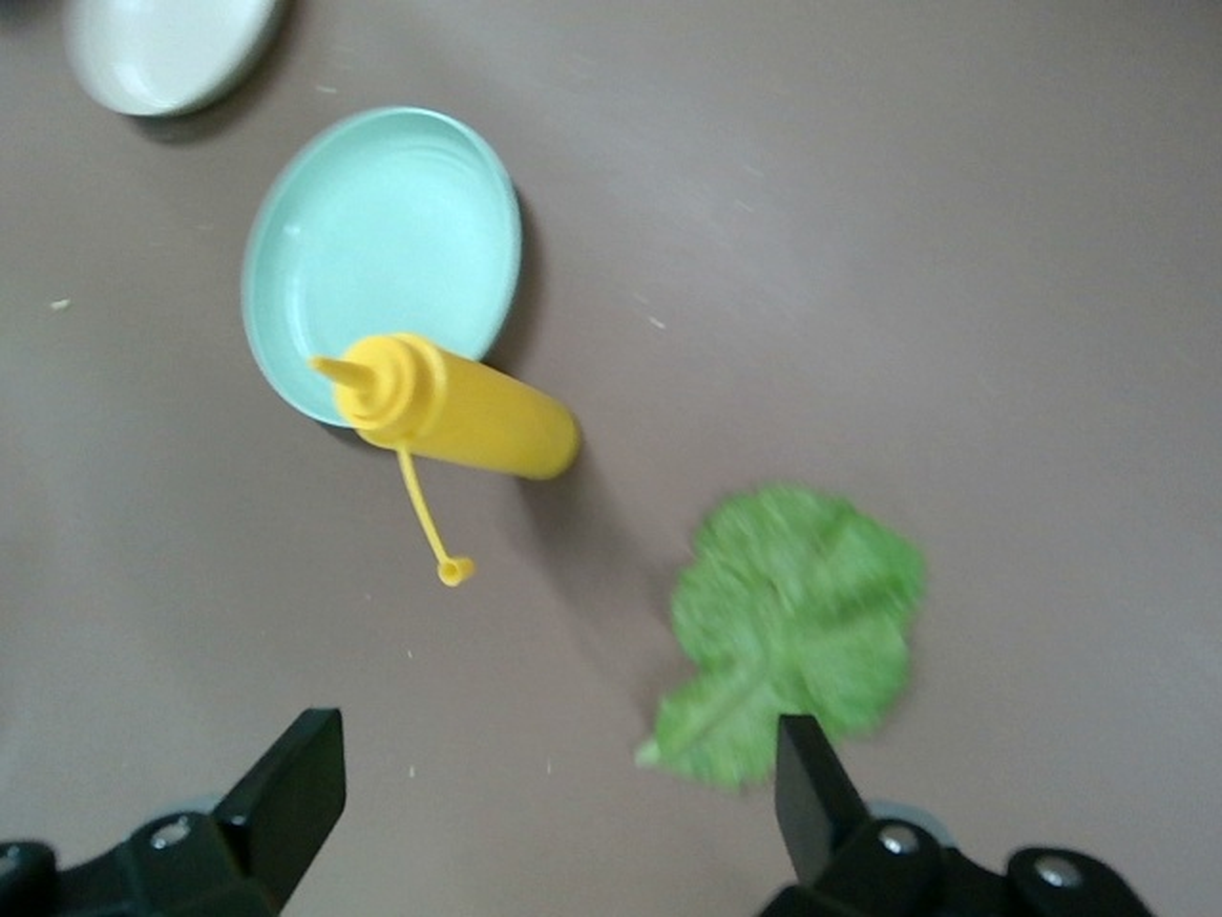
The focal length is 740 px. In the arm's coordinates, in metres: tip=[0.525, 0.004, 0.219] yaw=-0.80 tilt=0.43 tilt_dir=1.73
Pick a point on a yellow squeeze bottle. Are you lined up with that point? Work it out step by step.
Yellow squeeze bottle: at (417, 400)
Where the gripper would land: (739, 634)
Gap right in the picture ≈ -0.098 m
Gap up in the picture ≈ 0.098 m
Picture right, in the arm's axes = (cos(yaw), sin(yaw)) = (cos(-0.80), sin(-0.80)) = (0.697, -0.717)
Picture up, in the arm's axes = (-sin(yaw), cos(yaw)) = (0.717, 0.697)
Move = gap right × picture right + gap up × picture up = -0.098 × (0.697, -0.717) + 0.098 × (0.717, 0.697) = (0.002, 0.139) m
New position = tip + move = (0.525, 0.004) + (0.002, 0.139) = (0.527, 0.143) m
Distance to move = √(0.002² + 0.139²) = 0.139 m
Lined up (within 0.02 m)? 0.139 ≥ 0.02, so no
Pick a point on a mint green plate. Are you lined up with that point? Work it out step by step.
Mint green plate: at (388, 230)
Where the gripper would land: (739, 634)
Gap right in the picture ≈ -0.217 m
Gap up in the picture ≈ 0.243 m
Picture right, in the arm's axes = (cos(yaw), sin(yaw)) = (cos(-0.80), sin(-0.80)) = (0.697, -0.717)
Picture up, in the arm's axes = (-sin(yaw), cos(yaw)) = (0.717, 0.697)
Move = gap right × picture right + gap up × picture up = -0.217 × (0.697, -0.717) + 0.243 × (0.717, 0.697) = (0.023, 0.325) m
New position = tip + move = (0.525, 0.004) + (0.023, 0.325) = (0.548, 0.329) m
Distance to move = √(0.023² + 0.325²) = 0.326 m
Lined up (within 0.02 m)? 0.326 ≥ 0.02, so no
